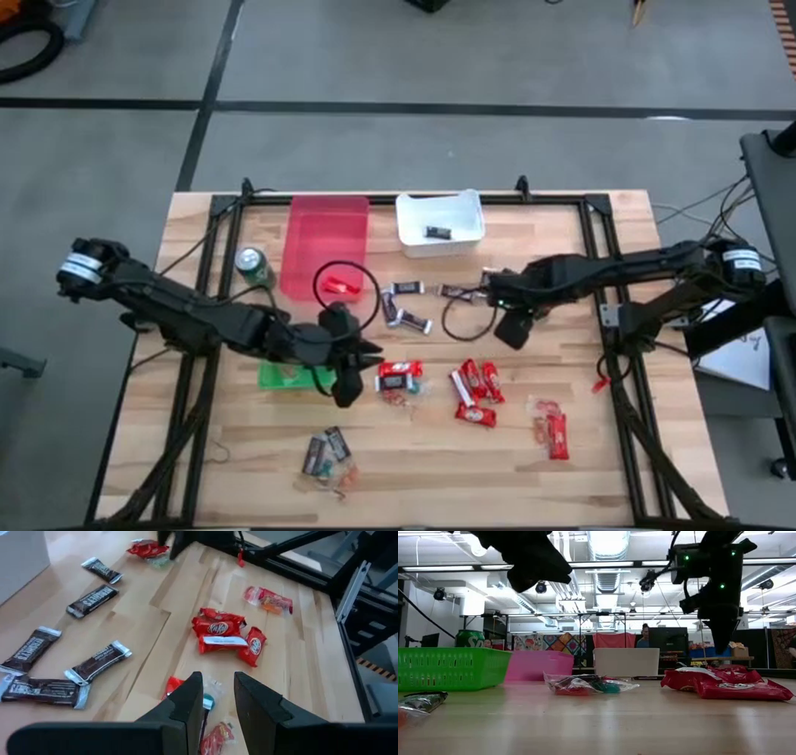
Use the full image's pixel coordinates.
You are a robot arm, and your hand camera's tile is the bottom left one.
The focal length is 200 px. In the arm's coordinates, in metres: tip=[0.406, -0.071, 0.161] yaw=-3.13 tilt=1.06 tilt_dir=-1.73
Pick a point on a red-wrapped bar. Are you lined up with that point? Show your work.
Red-wrapped bar: at (219, 628)
Going straight down, the gripper lands at: (169, 747)
Gap right in the picture ≈ 0.060 m
Gap up in the picture ≈ 0.173 m
Picture right, in the arm's axes = (cos(yaw), sin(yaw)) = (cos(-3.13), sin(-3.13)) = (-1.000, -0.012)
Picture up, in the arm's axes = (-sin(yaw), cos(yaw)) = (0.012, -1.000)
Move = gap right * picture right + gap up * picture up = 0.060 * (-1.000, -0.012) + 0.173 * (0.012, -1.000) = (-0.058, -0.174) m
Goal = tip + move = (0.406, -0.071) + (-0.058, -0.174) = (0.348, -0.245) m
Distance to move = sqrt((-0.058)^2 + (-0.174)^2) = 0.183 m
Lined up (within 0.02 m)? 0.183 >= 0.02, so no
